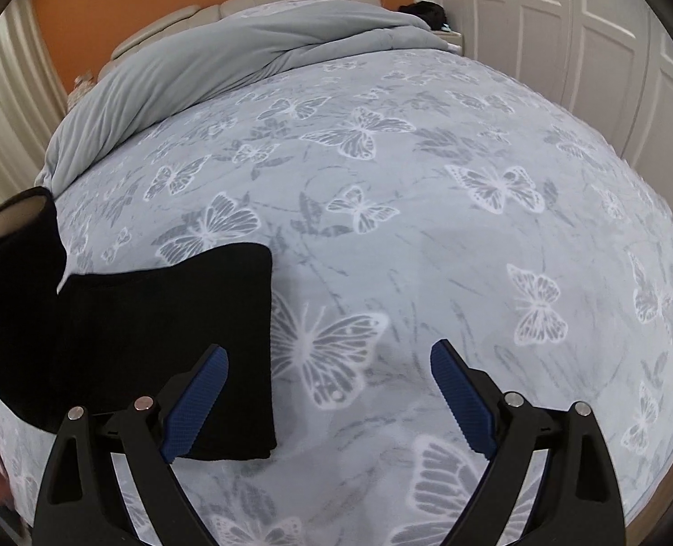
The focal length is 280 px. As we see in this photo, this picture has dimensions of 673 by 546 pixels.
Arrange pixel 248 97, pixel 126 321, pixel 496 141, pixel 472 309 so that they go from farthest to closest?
pixel 248 97
pixel 496 141
pixel 126 321
pixel 472 309

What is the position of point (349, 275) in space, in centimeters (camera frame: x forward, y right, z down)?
(23.0, 1.0, 0.2)

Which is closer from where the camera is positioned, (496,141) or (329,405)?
(329,405)

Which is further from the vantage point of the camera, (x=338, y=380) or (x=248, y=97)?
(x=248, y=97)

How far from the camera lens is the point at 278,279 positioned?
23.9 centimetres

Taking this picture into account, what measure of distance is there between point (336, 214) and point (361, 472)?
0.229m

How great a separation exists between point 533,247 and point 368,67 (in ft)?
2.194

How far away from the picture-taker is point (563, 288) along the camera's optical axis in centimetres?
18.6

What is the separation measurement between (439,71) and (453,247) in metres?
0.598

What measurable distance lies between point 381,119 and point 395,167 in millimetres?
141

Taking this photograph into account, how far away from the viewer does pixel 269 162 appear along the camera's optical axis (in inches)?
13.86

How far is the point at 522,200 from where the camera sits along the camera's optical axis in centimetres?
24.7

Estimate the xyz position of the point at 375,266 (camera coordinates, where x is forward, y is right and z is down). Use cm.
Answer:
(23.1, 3.2, -0.5)

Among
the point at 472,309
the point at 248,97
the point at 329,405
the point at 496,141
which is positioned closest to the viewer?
the point at 329,405

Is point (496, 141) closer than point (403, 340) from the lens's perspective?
No

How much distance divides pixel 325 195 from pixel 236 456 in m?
0.260

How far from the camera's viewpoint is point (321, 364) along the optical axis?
0.630 ft

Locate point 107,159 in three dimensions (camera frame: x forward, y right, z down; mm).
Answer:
(616, -755, -373)

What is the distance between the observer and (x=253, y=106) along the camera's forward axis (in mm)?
519

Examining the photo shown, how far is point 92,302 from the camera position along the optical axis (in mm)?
239

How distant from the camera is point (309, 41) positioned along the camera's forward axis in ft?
2.160

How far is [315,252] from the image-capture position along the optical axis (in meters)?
0.249

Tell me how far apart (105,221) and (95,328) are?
0.267 metres
